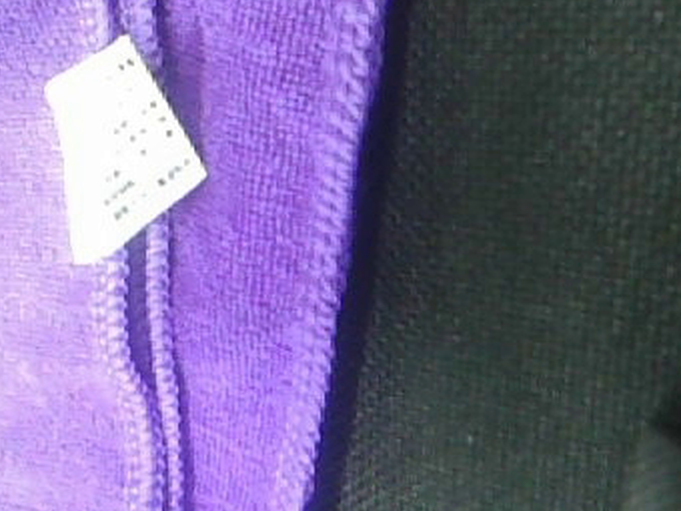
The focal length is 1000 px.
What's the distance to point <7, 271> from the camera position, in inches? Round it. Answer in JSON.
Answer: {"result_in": 6}
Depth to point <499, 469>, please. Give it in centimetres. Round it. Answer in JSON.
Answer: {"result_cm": 13}
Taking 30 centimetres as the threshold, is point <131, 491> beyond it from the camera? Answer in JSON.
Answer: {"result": false}
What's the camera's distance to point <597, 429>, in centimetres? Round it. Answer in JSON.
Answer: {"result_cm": 12}
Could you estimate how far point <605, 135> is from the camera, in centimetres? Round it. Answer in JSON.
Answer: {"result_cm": 11}
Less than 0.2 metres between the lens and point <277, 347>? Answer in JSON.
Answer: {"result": true}
